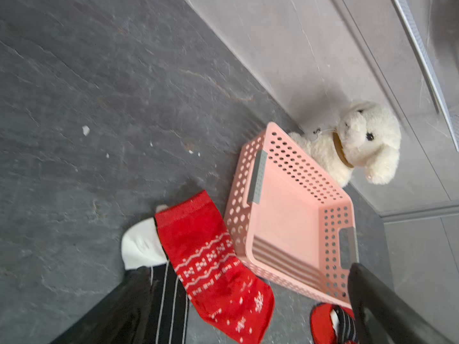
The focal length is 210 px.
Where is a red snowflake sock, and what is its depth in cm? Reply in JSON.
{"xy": [232, 299], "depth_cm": 27.8}
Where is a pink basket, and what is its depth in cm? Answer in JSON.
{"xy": [290, 221], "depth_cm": 44.1}
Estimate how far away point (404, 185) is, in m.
0.750
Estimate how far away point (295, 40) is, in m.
0.479
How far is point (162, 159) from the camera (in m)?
0.296
